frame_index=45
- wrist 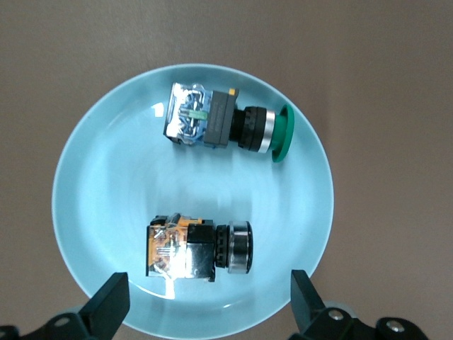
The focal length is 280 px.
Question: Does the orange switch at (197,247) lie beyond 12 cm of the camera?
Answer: yes

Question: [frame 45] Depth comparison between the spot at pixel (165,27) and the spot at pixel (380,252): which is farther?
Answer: the spot at pixel (380,252)

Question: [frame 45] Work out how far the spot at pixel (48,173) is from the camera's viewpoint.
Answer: ~18.6 cm

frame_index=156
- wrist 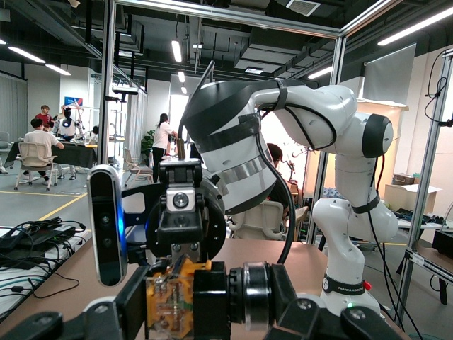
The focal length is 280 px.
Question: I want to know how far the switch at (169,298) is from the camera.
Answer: ~13.6 cm

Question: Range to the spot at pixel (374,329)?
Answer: ~9.4 cm

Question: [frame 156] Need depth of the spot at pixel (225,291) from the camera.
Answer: ~13.6 cm

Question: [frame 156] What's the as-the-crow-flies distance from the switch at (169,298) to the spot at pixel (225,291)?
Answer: ~2.8 cm

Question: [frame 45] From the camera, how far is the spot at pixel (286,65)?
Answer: ~20.0 cm

